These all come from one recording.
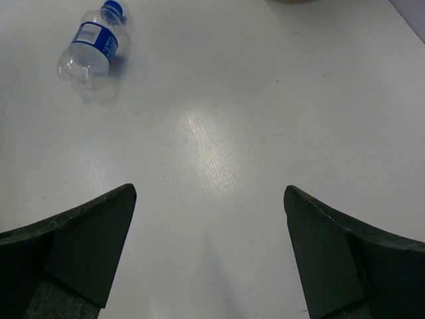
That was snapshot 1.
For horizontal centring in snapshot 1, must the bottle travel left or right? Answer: right
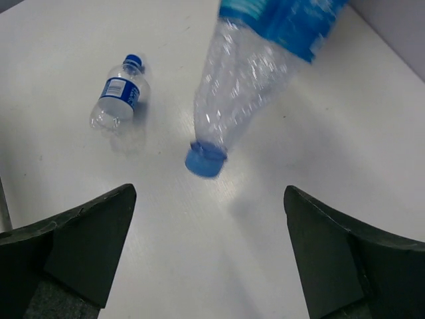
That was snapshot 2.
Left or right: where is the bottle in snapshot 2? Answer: left
